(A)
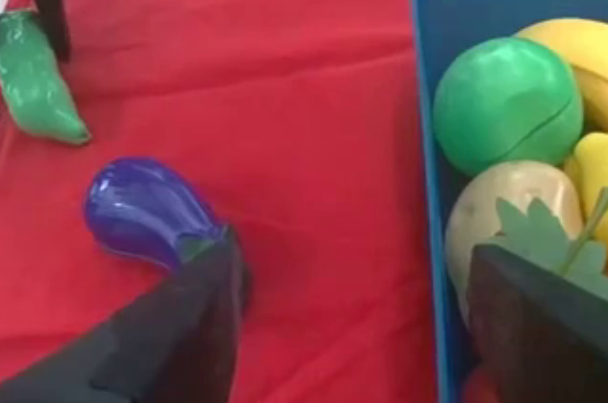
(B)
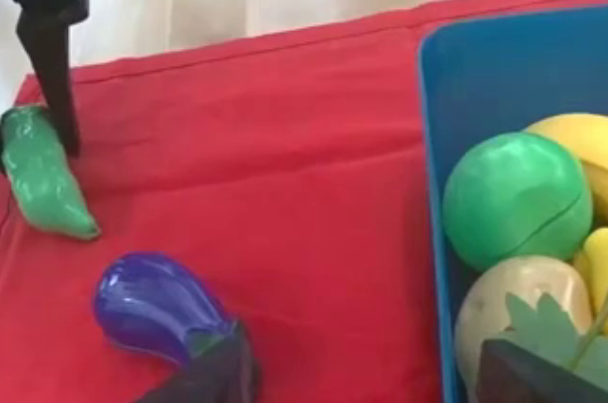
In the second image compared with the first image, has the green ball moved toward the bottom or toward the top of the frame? Toward the bottom.
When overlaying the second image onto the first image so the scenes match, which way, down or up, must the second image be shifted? Up.
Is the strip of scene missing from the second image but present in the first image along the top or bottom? Bottom.
